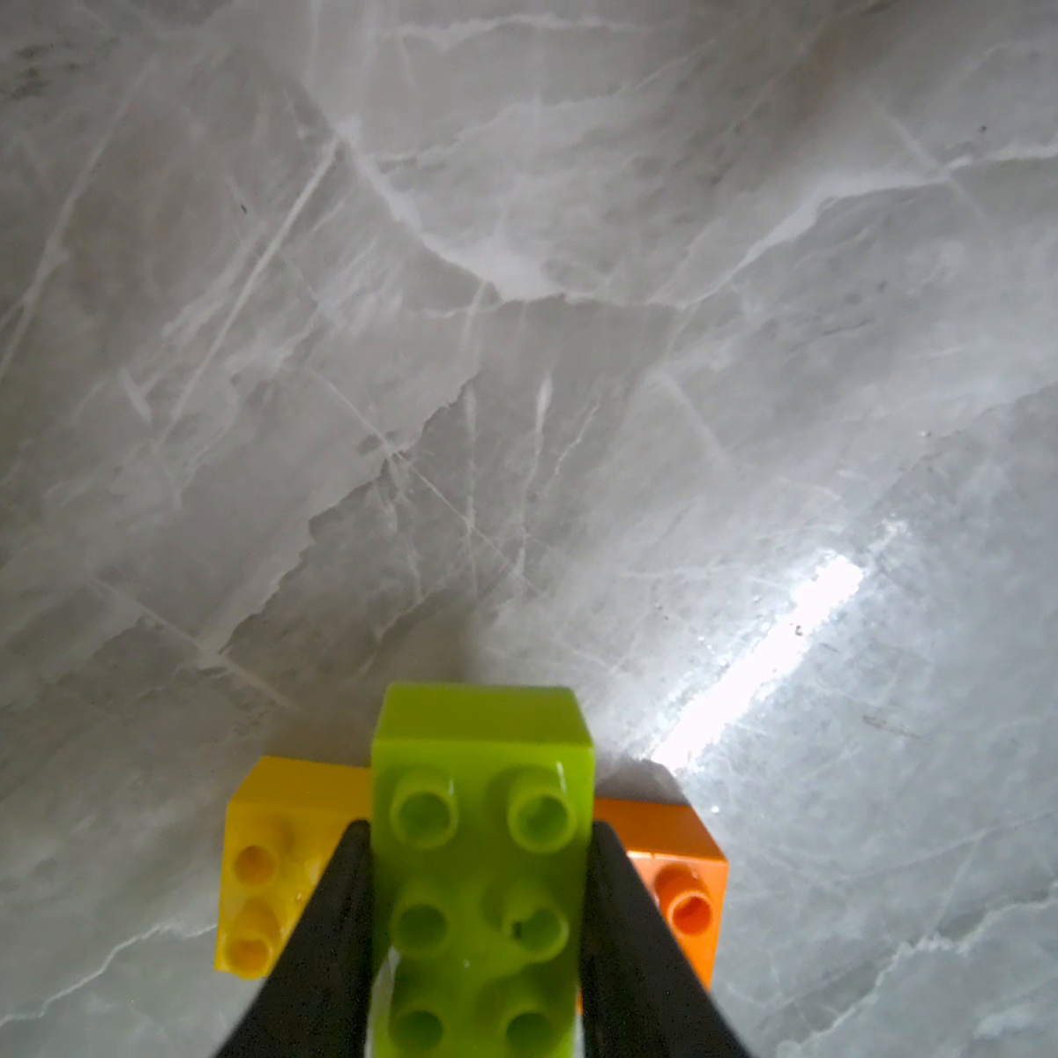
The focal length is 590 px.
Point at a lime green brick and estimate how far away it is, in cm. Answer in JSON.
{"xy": [481, 755], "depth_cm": 8.3}
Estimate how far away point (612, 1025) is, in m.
0.072
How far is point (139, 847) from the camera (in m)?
0.132
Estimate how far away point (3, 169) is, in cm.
12.1
